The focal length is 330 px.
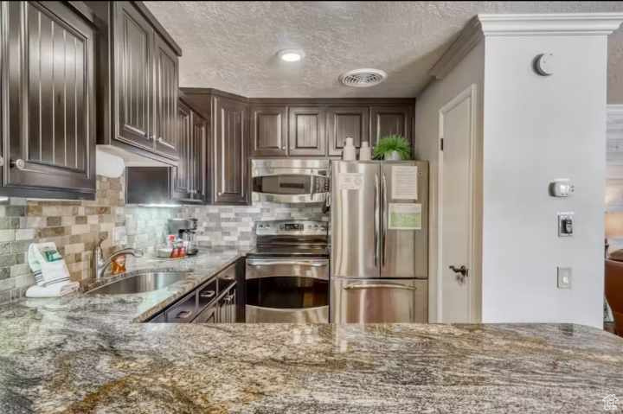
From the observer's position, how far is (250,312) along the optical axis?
248 cm

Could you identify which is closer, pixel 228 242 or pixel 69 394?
pixel 69 394

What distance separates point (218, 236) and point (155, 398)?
7.78 feet

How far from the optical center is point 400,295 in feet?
7.79

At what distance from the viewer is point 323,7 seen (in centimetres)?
60

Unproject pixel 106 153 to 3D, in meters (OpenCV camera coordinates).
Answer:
(-0.78, -0.20, 1.27)

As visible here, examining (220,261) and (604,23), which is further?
(220,261)

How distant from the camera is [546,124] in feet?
4.96

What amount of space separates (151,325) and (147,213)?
1.57 m

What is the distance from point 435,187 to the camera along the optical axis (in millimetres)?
2230

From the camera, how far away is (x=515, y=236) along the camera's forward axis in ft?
5.03

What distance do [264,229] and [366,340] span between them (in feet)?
6.89

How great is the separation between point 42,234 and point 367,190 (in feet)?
5.91

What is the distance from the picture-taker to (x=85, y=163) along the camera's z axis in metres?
1.10

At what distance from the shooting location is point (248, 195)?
107 inches

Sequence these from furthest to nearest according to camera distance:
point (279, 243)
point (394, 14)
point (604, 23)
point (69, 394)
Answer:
point (279, 243) > point (604, 23) > point (394, 14) > point (69, 394)

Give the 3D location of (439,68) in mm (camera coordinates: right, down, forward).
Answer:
(752, -816, 1968)

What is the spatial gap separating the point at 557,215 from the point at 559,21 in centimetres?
85

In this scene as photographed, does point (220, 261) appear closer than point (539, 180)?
No

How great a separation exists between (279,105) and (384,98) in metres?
0.85

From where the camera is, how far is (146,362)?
30.1 inches

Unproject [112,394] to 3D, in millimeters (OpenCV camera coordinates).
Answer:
(-390, 367, 652)

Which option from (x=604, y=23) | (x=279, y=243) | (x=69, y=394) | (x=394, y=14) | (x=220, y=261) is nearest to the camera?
(x=69, y=394)
